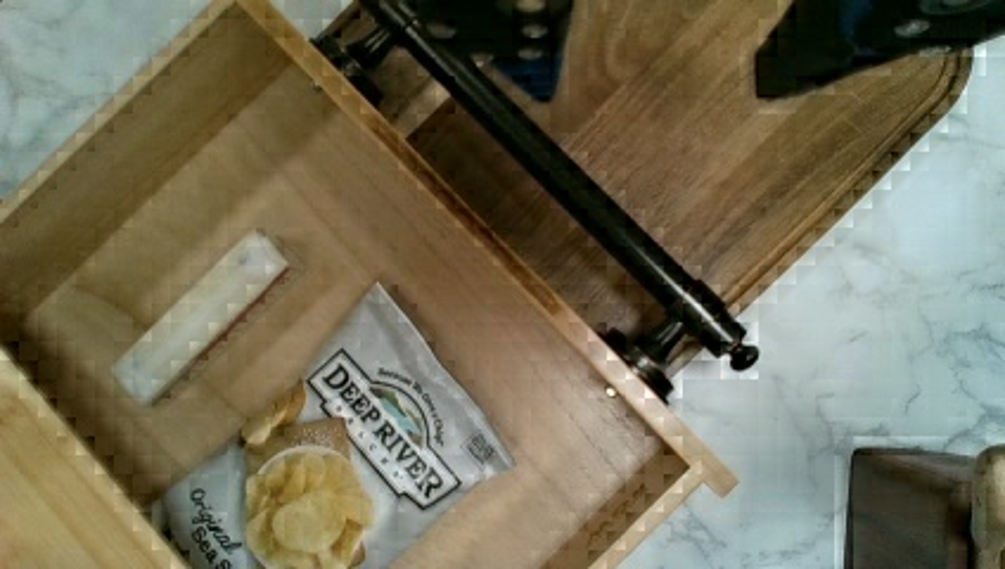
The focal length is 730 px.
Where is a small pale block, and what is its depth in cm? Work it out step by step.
Location: (202, 314)
Opposite edges: (126, 389), (274, 245)
Size in pixels = √((274 − 126)² + (389 − 245)²) = 206 px
True size ≈ 11.5 cm
Depth = focal length × true size / size in pixels = 730 × 11.5 / 206 = 40.8 cm
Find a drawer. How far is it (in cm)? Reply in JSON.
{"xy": [356, 202], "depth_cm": 44.9}
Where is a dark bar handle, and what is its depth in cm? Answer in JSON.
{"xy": [570, 188], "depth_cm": 38.3}
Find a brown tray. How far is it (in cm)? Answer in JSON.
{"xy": [733, 152], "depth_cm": 44.7}
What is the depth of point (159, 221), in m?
0.457
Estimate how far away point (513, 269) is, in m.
0.358
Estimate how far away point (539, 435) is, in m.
0.426
